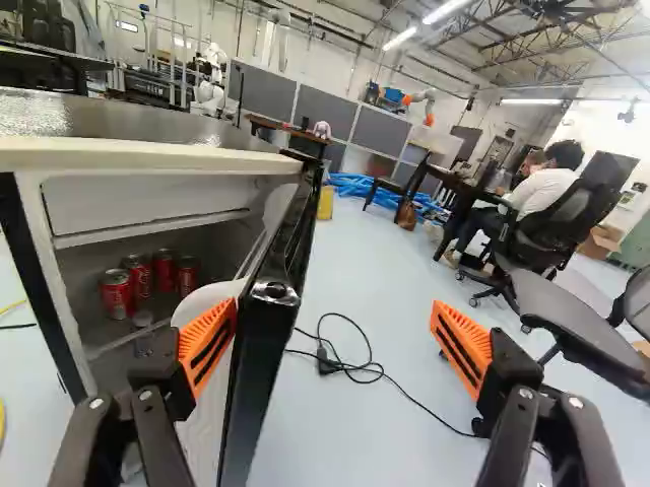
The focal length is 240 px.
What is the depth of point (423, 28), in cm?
526.9
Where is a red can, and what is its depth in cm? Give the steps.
Pixel: (116, 279)
Edges: (114, 268), (118, 319)
Size in the image = √((118 - 114)² + (319 - 268)²) = 51 px
True size ≈ 11.3 cm
Depth = focal length · true size / size in the image = 240 · 11.3 / 51 = 53.2 cm
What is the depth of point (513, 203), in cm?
174.1
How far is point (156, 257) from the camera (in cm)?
57.8
